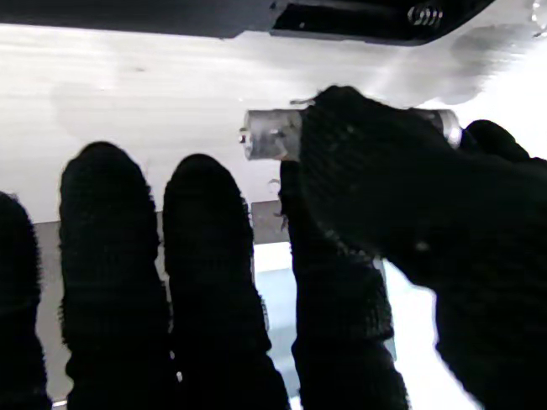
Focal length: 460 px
distance camera the spot at pixel <97, 288>
I need it in inches. A rough figure will do. 4 inches
How far away does the spot at pixel <309, 12> sit from the point where this was shot (inches)? A rough figure will do. 4 inches
Please report the distance between the lens and the spot at pixel <81, 189>. I need it in inches. A rough figure will do. 4 inches
How far away from the viewer does the spot at pixel <236, 21> sit (inches)? A rough figure will do. 4 inches
What distance is the spot at pixel <407, 39> from the camera at (inches)? A rough figure will do. 5 inches
How far off is the spot at pixel <102, 127> from whoever took this picture (inches)? A rough figure will do. 7 inches
Say the depth of the spot at pixel <164, 79>. I need it in inches. A rough figure will do. 6 inches
